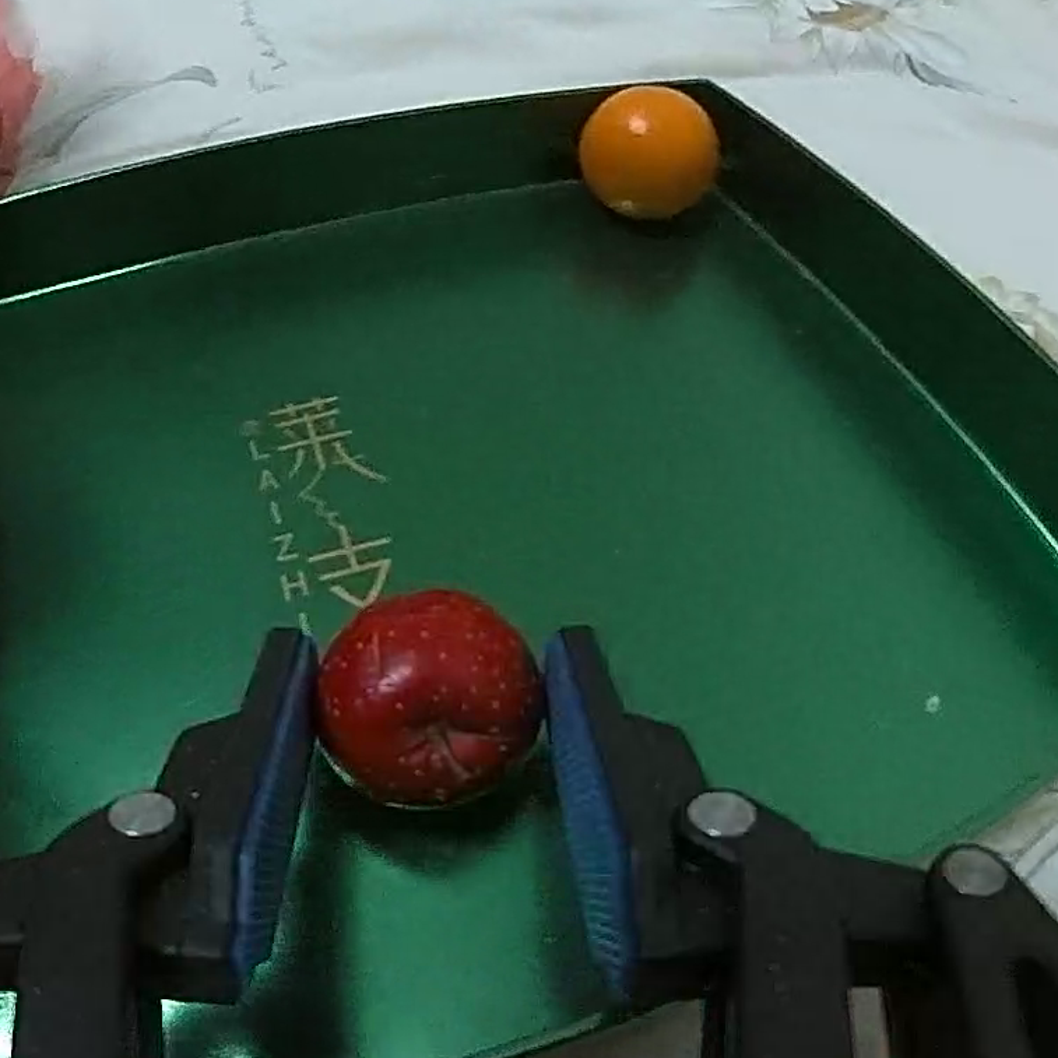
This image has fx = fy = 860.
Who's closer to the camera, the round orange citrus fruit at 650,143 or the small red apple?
It looks like the small red apple is nearer.
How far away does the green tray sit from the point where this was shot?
The green tray sits about 0.195 m away.
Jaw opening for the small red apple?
Best guess: 0.030 m.
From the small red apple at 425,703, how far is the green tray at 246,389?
Approximately 0.109 m.
